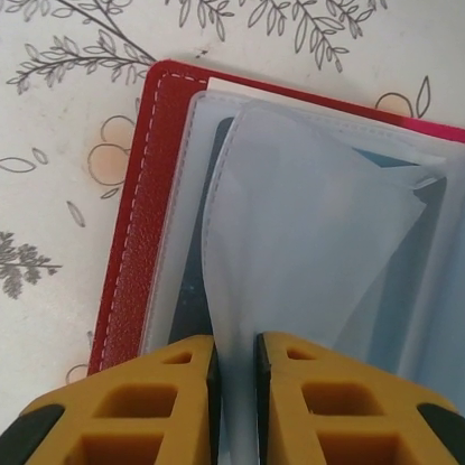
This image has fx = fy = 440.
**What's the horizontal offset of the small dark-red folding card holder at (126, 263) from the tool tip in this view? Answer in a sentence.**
Taken left-right from the claw, the small dark-red folding card holder at (126, 263) is located 2.6 centimetres left.

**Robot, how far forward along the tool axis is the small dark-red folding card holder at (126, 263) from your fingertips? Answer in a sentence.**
In the pointing direction, the distance still to close between the jaws and the small dark-red folding card holder at (126, 263) is 1.7 centimetres.

